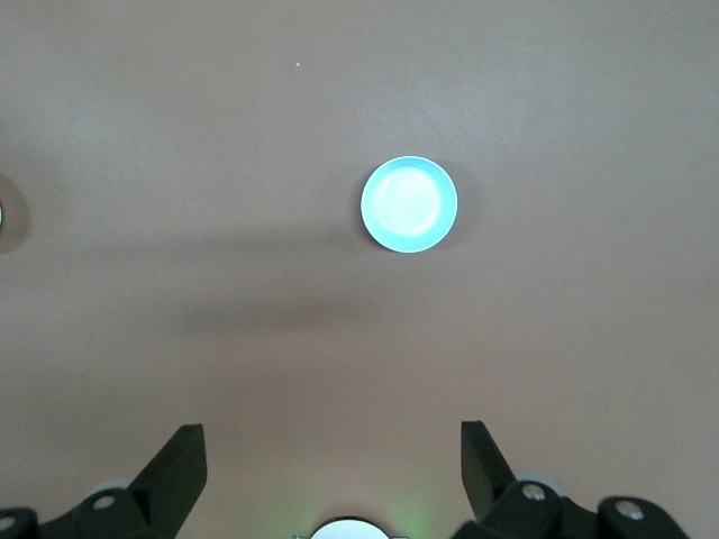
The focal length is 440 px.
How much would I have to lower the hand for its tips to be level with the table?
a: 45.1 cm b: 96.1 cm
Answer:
a
